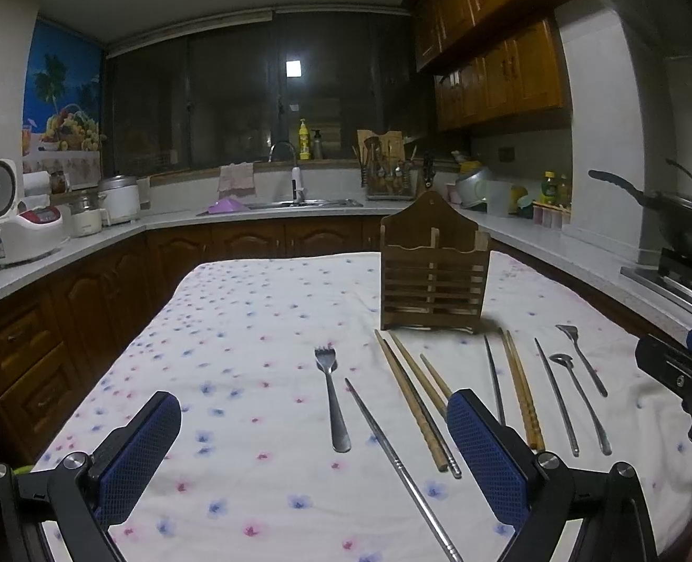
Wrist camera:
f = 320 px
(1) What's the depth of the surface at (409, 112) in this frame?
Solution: 196.5 centimeters.
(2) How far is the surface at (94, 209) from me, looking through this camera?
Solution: 119.2 centimeters.
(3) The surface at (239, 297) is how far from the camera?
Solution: 54.0 centimeters.
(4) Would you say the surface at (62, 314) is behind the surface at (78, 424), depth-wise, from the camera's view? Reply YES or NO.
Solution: YES.
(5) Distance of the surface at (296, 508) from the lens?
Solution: 17.7 centimeters.
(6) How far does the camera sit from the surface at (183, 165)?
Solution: 193.1 centimeters.
